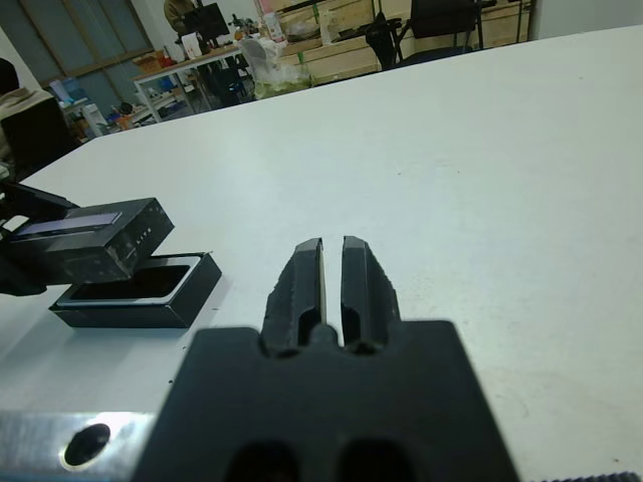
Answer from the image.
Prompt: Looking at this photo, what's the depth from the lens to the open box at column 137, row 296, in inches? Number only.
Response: 7.4

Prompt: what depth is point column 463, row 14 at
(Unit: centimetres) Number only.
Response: 184.8

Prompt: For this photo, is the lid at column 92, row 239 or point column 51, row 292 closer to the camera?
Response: lid at column 92, row 239

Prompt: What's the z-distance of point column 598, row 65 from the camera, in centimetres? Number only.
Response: 34.5

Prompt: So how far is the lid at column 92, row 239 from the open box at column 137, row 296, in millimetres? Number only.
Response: 42

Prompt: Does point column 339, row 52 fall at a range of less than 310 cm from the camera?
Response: yes

